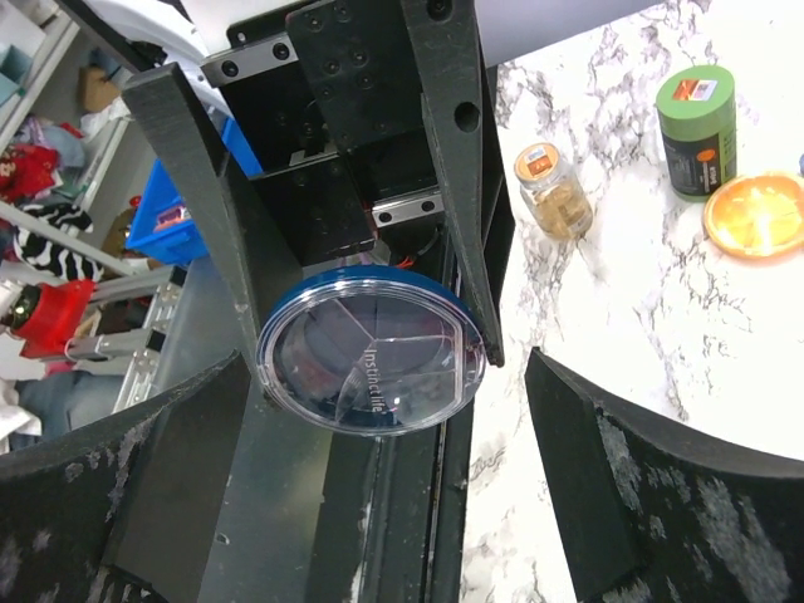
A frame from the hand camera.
**I'd like to know the distance between the blue container at (177, 244) and the green cylindrical jar at (696, 107). (in cm)**
70.9 cm

**The small amber jar at (554, 195) is how far from the small orange round dish at (755, 212)? (in cm)**
15.4 cm

**Please work out how wide the small amber jar at (554, 195) is. (in cm)**
4.8 cm

**whats closer to the camera the small orange round dish or the blue container at (177, 244)**
The small orange round dish

**Estimate the distance between the camera and the green cylindrical jar at (696, 107). (in cm)**
34.3 cm

**From end to end, how long is the green cylindrical jar at (696, 107)? (in cm)**
10.9 cm

